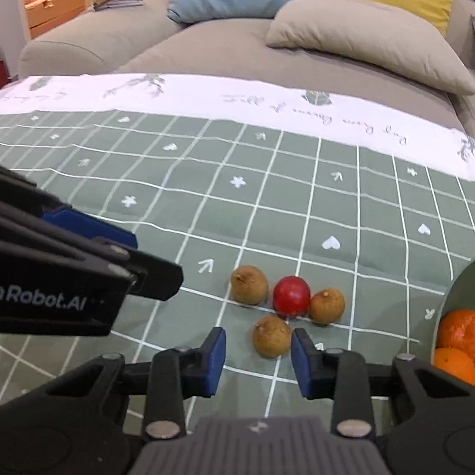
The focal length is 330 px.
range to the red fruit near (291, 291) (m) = 0.223
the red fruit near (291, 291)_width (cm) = 2.6
